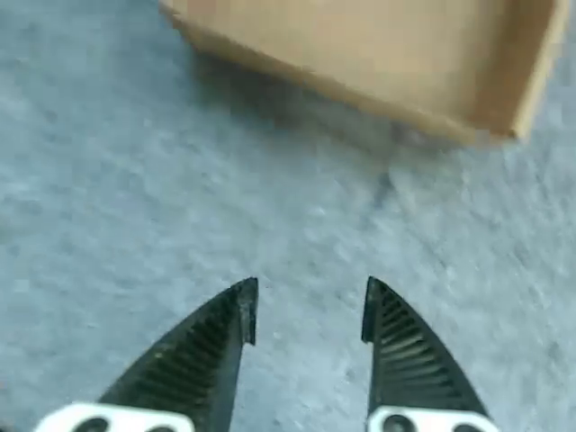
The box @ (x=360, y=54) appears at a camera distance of 20.0 centimeters.
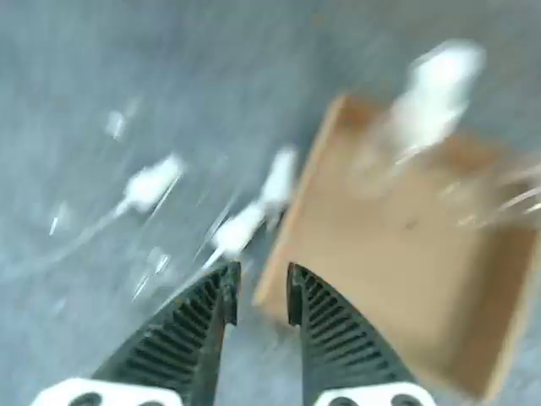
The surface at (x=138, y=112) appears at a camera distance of 29.3 centimeters.
